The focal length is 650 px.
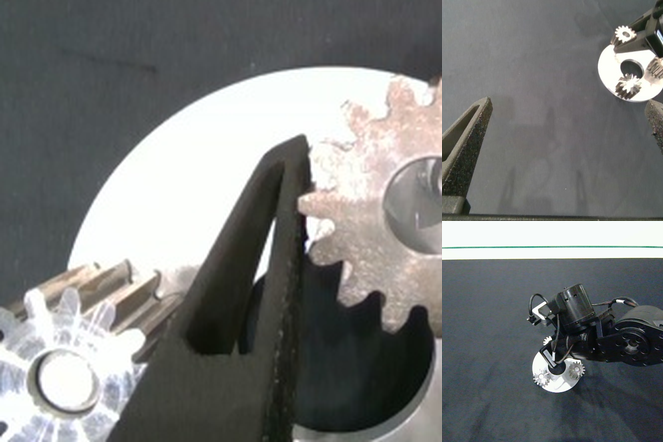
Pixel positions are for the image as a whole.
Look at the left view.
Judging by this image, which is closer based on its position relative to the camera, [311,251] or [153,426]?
[153,426]

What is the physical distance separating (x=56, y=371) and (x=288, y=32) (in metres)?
0.092

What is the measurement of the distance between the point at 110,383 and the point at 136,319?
1.4 cm

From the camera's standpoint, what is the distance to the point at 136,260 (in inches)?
6.55

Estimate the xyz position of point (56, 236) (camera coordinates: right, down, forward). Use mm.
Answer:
(-41, 4, 180)

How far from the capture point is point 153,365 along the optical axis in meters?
0.078

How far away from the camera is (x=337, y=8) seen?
0.497 ft

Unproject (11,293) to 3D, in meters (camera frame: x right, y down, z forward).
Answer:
(-0.053, 0.019, 0.186)

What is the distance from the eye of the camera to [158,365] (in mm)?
78

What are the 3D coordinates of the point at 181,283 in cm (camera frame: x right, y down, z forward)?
(-0.8, 1.5, 16.4)

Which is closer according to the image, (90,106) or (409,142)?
(409,142)

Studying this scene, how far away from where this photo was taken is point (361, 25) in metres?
0.151

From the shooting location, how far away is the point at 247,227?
3.87 inches

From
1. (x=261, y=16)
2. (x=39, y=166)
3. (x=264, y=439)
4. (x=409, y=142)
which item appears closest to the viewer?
(x=264, y=439)

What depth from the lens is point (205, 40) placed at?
0.161 meters

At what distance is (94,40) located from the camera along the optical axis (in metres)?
0.168

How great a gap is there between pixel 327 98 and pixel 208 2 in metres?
0.039

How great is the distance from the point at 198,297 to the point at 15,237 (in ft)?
0.354

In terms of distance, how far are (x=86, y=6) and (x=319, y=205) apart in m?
0.098

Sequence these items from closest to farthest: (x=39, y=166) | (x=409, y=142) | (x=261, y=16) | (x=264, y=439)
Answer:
1. (x=264, y=439)
2. (x=409, y=142)
3. (x=261, y=16)
4. (x=39, y=166)

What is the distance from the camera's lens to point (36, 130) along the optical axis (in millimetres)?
176

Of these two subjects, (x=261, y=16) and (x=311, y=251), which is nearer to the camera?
(x=311, y=251)

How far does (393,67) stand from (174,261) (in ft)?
0.234
